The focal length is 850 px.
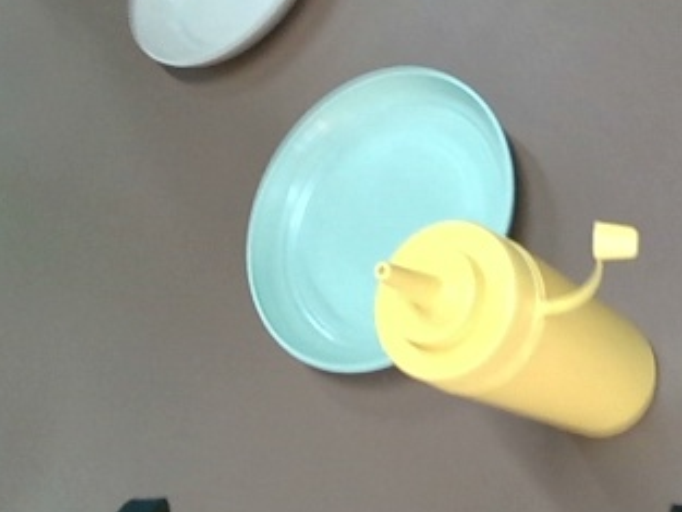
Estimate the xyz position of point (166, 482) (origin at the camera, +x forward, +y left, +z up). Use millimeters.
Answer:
(604, 115, -153)

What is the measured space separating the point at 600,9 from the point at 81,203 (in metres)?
0.47

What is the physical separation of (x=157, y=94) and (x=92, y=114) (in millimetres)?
83

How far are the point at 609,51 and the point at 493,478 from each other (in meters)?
0.26

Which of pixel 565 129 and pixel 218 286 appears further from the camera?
pixel 218 286

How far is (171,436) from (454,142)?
0.28 metres

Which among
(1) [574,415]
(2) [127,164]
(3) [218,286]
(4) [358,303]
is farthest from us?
(2) [127,164]

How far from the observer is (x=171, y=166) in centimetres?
70.5

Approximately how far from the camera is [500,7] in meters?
0.55

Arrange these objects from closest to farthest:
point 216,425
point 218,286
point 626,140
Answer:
point 626,140, point 216,425, point 218,286

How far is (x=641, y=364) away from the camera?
15.28 inches

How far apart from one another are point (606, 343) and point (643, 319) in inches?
3.55

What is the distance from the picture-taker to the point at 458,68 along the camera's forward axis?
0.55m

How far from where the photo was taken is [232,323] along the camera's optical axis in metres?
0.61

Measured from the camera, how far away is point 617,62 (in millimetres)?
481

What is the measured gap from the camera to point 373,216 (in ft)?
1.81

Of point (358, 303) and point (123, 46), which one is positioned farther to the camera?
point (123, 46)

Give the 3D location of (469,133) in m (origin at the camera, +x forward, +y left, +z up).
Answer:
(0.519, -0.080, 0.076)

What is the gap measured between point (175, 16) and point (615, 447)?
52.5cm

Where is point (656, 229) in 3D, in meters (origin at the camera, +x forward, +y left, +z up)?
(0.436, -0.170, 0.014)

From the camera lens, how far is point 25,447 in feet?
2.32

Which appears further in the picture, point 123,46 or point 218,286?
point 123,46

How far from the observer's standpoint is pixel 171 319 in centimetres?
65.1
